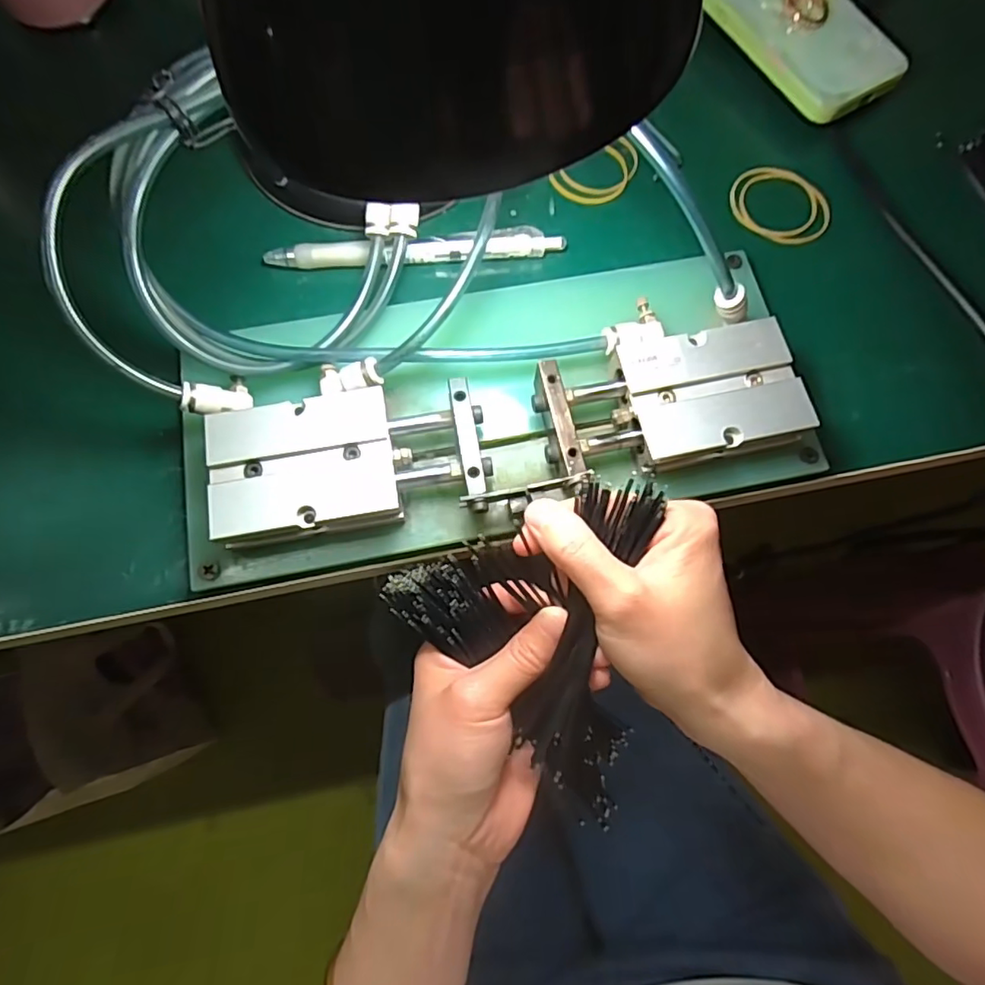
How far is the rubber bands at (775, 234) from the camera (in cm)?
30.9
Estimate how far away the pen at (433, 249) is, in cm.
29.2
